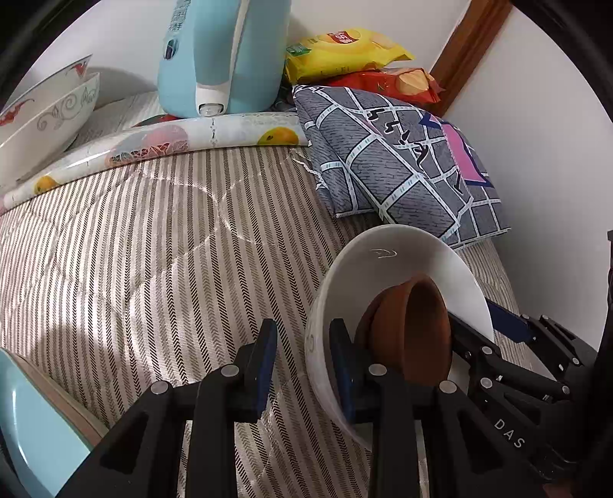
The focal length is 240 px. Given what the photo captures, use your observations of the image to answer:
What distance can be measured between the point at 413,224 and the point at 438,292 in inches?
1.93

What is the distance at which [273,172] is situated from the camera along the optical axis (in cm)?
19.5

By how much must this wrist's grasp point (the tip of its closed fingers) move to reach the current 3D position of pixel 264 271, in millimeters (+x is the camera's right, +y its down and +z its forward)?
(-25, -31, 23)

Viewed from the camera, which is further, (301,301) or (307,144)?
(307,144)

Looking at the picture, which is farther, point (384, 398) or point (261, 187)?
point (261, 187)

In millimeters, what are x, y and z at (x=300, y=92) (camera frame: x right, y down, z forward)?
(-2, -154, 167)

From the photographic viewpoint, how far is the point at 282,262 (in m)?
0.160

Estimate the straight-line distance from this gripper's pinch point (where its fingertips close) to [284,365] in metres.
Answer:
0.026

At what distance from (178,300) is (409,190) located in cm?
16.5

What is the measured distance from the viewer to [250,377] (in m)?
0.073

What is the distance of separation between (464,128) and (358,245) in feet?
1.586

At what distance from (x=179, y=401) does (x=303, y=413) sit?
8.4cm

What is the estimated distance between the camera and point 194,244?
0.148 meters

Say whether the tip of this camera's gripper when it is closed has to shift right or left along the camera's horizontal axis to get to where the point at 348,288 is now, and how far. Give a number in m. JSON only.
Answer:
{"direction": "right", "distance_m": 0.026}

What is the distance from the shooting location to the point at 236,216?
0.167 meters

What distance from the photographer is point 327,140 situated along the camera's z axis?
0.168 meters

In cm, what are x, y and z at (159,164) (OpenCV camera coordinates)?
(-12.8, -9.1, 16.8)

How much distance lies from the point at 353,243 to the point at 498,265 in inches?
11.46

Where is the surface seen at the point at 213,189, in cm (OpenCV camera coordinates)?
(-7.1, -6.1, 17.1)

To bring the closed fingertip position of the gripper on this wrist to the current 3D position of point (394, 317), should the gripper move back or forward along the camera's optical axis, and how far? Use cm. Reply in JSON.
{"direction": "back", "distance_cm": 3.9}

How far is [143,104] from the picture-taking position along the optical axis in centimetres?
20.5

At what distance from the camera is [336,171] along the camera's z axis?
17.5 cm

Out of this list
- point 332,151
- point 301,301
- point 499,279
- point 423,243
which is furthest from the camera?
point 499,279

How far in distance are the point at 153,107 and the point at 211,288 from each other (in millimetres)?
265

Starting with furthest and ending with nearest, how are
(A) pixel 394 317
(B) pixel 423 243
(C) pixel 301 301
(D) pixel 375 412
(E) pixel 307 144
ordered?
1. (E) pixel 307 144
2. (C) pixel 301 301
3. (B) pixel 423 243
4. (A) pixel 394 317
5. (D) pixel 375 412

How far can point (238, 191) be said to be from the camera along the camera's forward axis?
0.177 metres

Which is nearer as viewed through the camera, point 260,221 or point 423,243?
point 423,243
